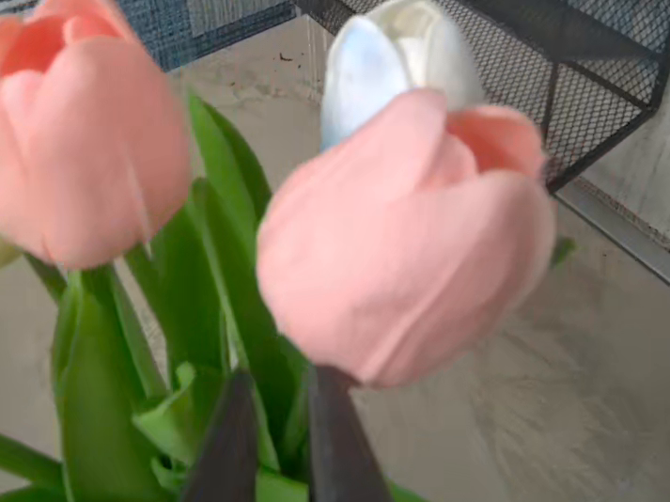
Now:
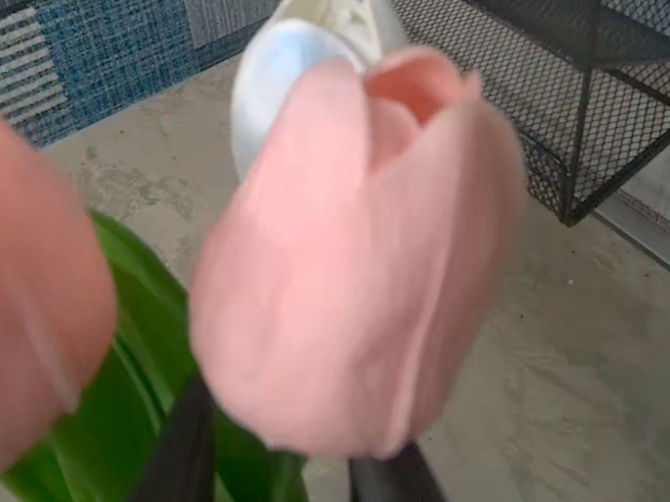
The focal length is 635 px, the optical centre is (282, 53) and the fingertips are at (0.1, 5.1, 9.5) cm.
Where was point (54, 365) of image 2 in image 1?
[139, 202]
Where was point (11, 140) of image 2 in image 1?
[131, 47]
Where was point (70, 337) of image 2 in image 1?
[150, 191]
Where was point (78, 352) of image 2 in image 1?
[155, 203]
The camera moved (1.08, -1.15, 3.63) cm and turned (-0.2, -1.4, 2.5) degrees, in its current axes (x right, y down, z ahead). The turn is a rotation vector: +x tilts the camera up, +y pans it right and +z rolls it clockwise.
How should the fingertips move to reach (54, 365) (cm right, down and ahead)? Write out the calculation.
Same point in image 1: (139, 202)
Lens distortion: small
With the camera's turn undone = (139, 202) rotated by (0.2, 1.4, -2.5) degrees = (162, 205)
Disparity in y = 205 - 365 = -160 px
Pixels from centre = 205 - 53 = 152 px
Depth = (focal length * move down - pixels from centre * move ahead) / disparity = (635 * (-1.15) - 152 * 3.63) / (-160) = (-730.25 - 551.76) / (-160) = -1282.01 / (-160) = 8.0 cm
Right of the camera: about -2.9 cm
Down from the camera: about 3.7 cm
From the fingertips = (right, down, depth) - fingertips = (-2.9, 3.7, 8.0) - (0.1, 5.1, 9.5) = (-3.0, -1.4, -1.5) cm
Between the fingers? no
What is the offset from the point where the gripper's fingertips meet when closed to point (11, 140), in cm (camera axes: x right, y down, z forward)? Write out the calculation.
Same point in image 1: (131, 47)
Lens distortion: small
With the camera's turn undone = (131, 47) rotated by (0.2, 1.4, -2.5) degrees = (147, 51)
Disparity in x = 147 - 11 = 136 px
Pixels from centre = 147 - 282 = -135 px
Depth = (focal length * move right - pixels from centre * move ahead) / disparity = (635 * 1.08 - (-135) * 3.63) / 136 = (685.8 - (-490.05)) / 136 = 1175.85 / 136 = 8.6 cm
Right of the camera = (x - centre x) * depth / focal length = (11 - 282) * 8.6 / 635 = -3.7 cm
Down from the camera = (y - centre y) * depth / focal length = (140 - 53) * 8.6 / 635 = 1.2 cm
From the fingertips = (right, down, depth) - fingertips = (-3.7, 1.2, 8.6) - (0.1, 5.1, 9.5) = (-3.8, -3.9, -0.9) cm
Between the fingers? no
